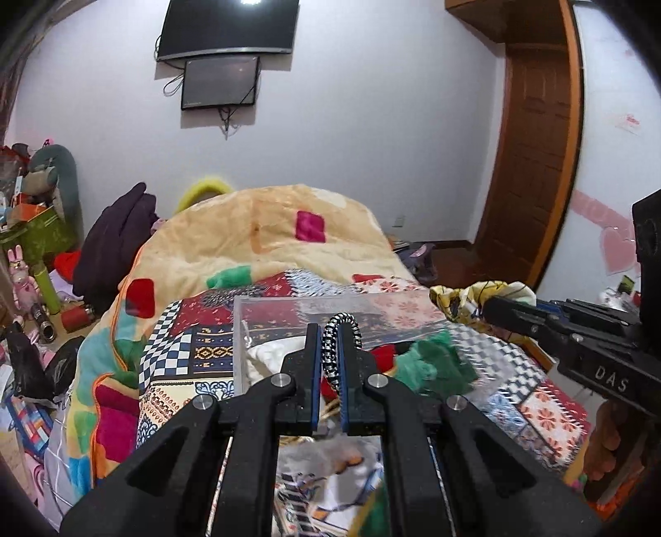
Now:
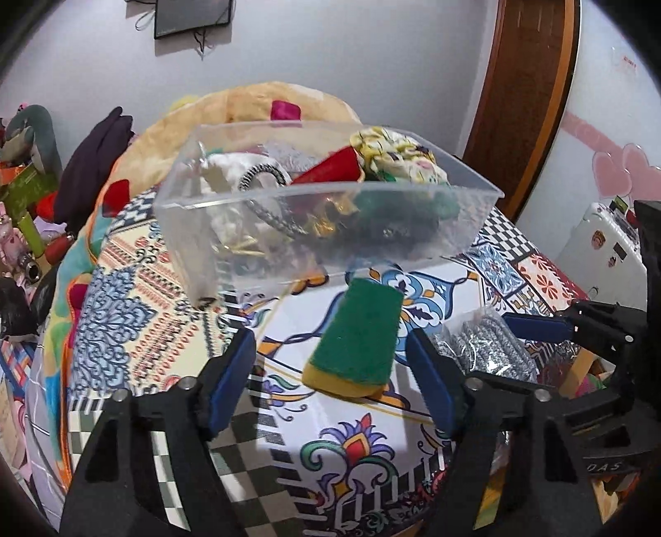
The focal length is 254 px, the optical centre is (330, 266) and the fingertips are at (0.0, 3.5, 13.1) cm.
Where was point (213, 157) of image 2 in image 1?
[259, 350]
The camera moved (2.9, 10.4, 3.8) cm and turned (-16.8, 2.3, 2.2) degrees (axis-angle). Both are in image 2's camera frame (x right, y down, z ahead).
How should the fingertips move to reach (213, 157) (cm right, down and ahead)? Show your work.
Match in image 1: (259, 350)
Lens distortion: too large to triangulate
Estimated depth ≈ 17.2 cm
Right of the camera ≈ -9.2 cm
Down from the camera ≈ -8.7 cm
From the fingertips = (right, down, depth) - fingertips = (-9.2, -8.7, 17.2) - (0.0, 3.5, 13.1) = (-9.2, -12.2, 4.1) cm
Between the fingers? no
